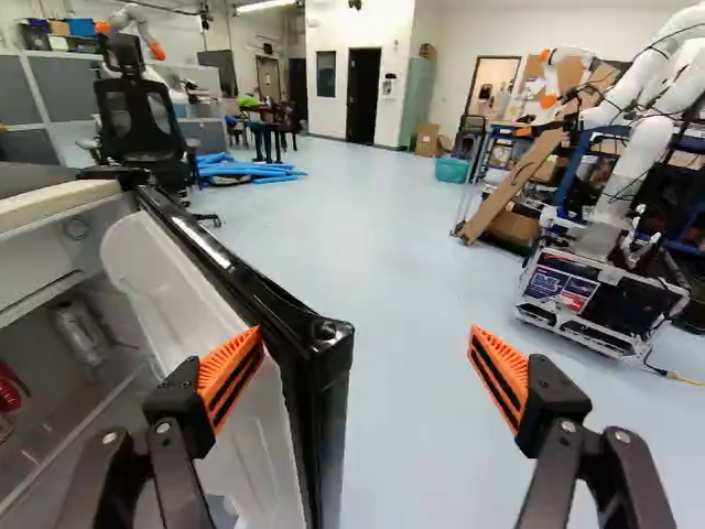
Figure out the depth difference between the spot at pixel (314, 17) and the closer spot at pixel (496, 220)
[feet] Number only. Answer: 12.8
Figure out the depth difference between the spot at pixel (327, 254) and the closer spot at pixel (565, 470)
[feet] Number only. Answer: 5.9
Figure out the depth difference between the spot at pixel (548, 86) and the closer spot at pixel (191, 498)
[feet] Number only. Answer: 11.9
At what distance from the camera does the spot at pixel (622, 315) appear, in feet? Number only. Answer: 3.7
How far is the spot at pixel (191, 498) from the spot at pixel (548, 86), in feet? Number only. Answer: 17.5
how far is the spot at pixel (622, 315) from the spot at pixel (496, 220) in real life
[feet] Number only. Answer: 4.0
